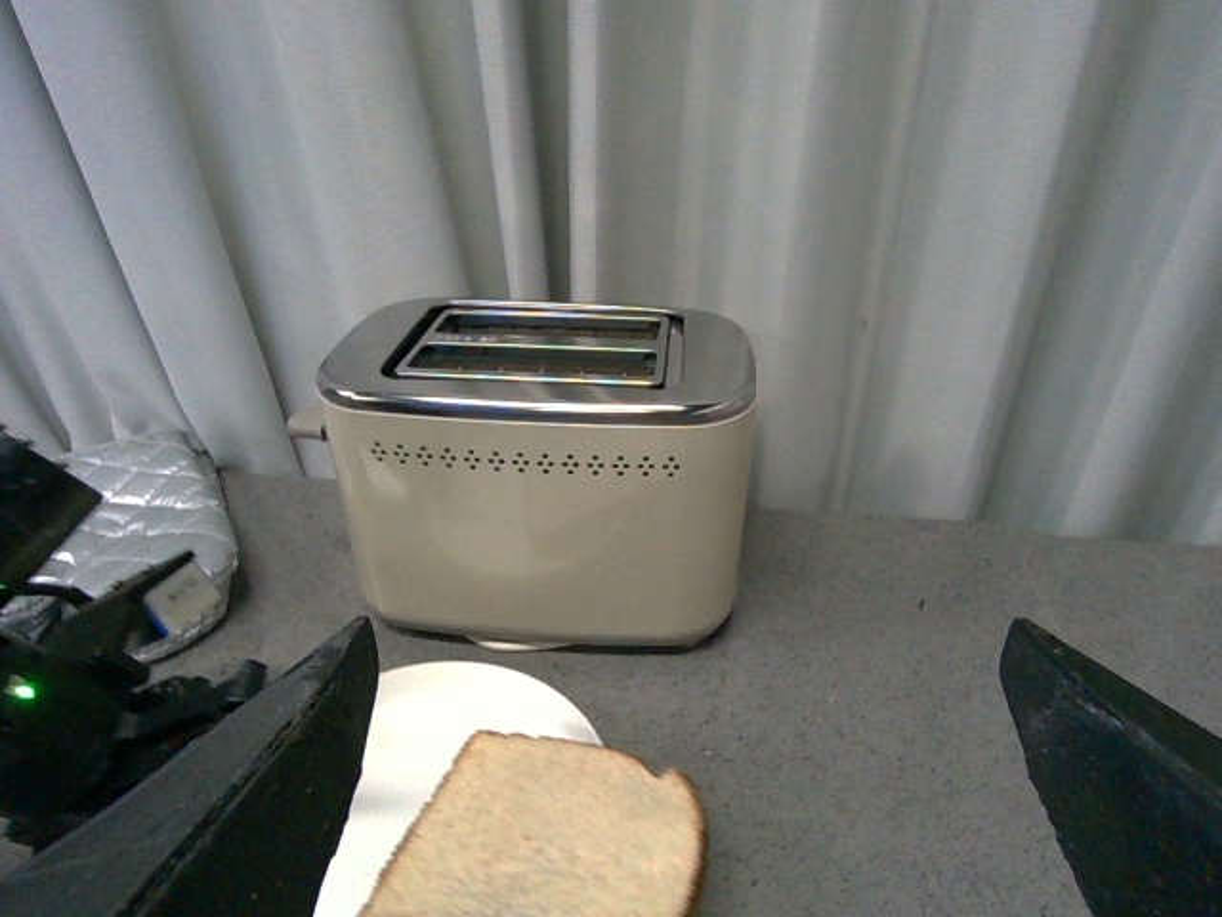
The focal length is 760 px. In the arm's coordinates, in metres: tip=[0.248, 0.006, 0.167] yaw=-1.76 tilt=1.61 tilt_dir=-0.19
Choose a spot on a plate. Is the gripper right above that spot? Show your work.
Plate: pixel (430, 705)
Where the gripper would land: below the image
Offset right in the image ≈ -0.121 m
Offset up in the image ≈ 0.250 m
Image right, in the arm's axes = (cos(yaw), sin(yaw)) = (cos(-1.76), sin(-1.76)) = (-0.188, -0.982)
Image up, in the arm's axes = (-sin(yaw), cos(yaw)) = (0.982, -0.188)
Move = offset right * image right + offset up * image up = -0.121 * (-0.188, -0.982) + 0.250 * (0.982, -0.188) = (0.268, 0.072) m
New position = tip + move = (0.248, 0.006) + (0.268, 0.072) = (0.516, 0.078) m
Length of the move = sqrt(0.268^2 + 0.072^2) = 0.278 m
Lined up (within 0.02 m)? 0.278 >= 0.02, so no
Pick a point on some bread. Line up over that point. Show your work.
Bread: pixel (537, 826)
Where the gripper would land: below the image
Offset right in the image ≈ -0.049 m
Offset up in the image ≈ 0.155 m
Image right, in the arm's axes = (cos(yaw), sin(yaw)) = (cos(-1.76), sin(-1.76)) = (-0.188, -0.982)
Image up, in the arm's axes = (-sin(yaw), cos(yaw)) = (0.982, -0.188)
Move = offset right * image right + offset up * image up = -0.049 * (-0.188, -0.982) + 0.155 * (0.982, -0.188) = (0.161, 0.019) m
New position = tip + move = (0.248, 0.006) + (0.161, 0.019) = (0.409, 0.025) m
Length of the move = sqrt(0.161^2 + 0.019^2) = 0.162 m
Lined up already (within 0.02 m)? 0.162 >= 0.02, so no
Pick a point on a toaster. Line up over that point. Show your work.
Toaster: pixel (545, 457)
Where the gripper would land: below the image
Offset right in the image ≈ -0.048 m
Offset up in the image ≈ 0.286 m
Image right, in the arm's axes = (cos(yaw), sin(yaw)) = (cos(-1.76), sin(-1.76)) = (-0.188, -0.982)
Image up, in the arm's axes = (-sin(yaw), cos(yaw)) = (0.982, -0.188)
Move = offset right * image right + offset up * image up = -0.048 * (-0.188, -0.982) + 0.286 * (0.982, -0.188) = (0.290, -0.007) m
New position = tip + move = (0.248, 0.006) + (0.290, -0.007) = (0.538, -0.001) m
Length of the move = sqrt(0.290^2 + (-0.007)^2) = 0.290 m
Lined up already (within 0.02 m)? 0.290 >= 0.02, so no
